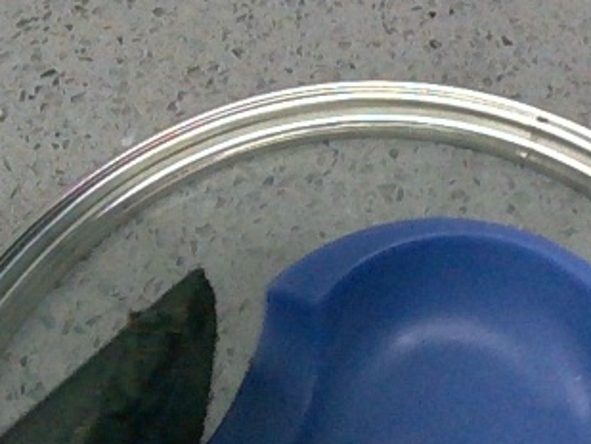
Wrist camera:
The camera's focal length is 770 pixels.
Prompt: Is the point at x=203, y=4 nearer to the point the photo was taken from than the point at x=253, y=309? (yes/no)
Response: No

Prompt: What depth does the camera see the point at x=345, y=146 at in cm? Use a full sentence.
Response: Measured from the camera, the point at x=345, y=146 is 16.3 centimetres away.

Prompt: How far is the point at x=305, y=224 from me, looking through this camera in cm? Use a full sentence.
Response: From where the picture was taken, the point at x=305, y=224 is about 15.4 centimetres away.

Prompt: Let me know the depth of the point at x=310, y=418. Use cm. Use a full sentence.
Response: The point at x=310, y=418 is at a depth of 8.9 centimetres.

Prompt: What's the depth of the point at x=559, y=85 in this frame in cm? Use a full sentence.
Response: The point at x=559, y=85 has a depth from the camera of 17.3 centimetres.

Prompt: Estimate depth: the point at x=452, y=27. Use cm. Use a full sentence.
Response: Seen from the camera, the point at x=452, y=27 lies at a depth of 18.0 centimetres.

